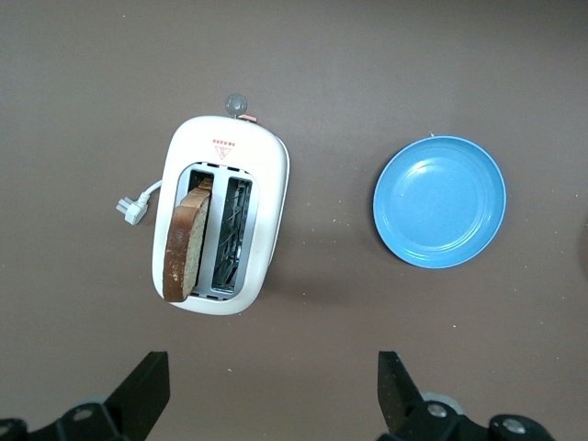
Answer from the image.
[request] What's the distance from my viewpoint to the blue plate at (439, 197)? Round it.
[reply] approximately 54 cm
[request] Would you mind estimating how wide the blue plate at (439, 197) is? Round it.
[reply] approximately 20 cm
